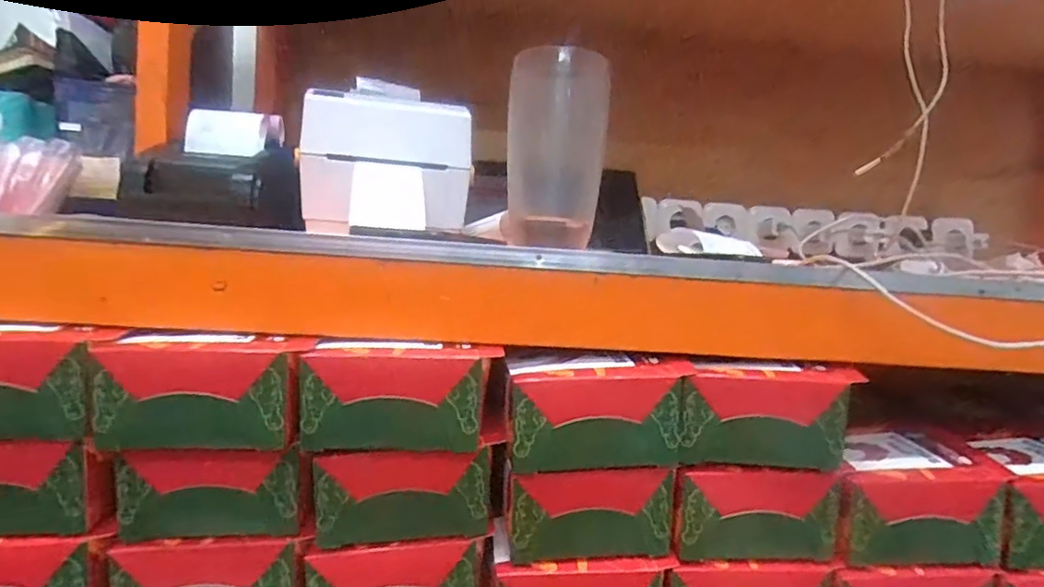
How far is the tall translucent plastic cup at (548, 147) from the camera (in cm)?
47.6
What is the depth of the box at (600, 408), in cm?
39.7
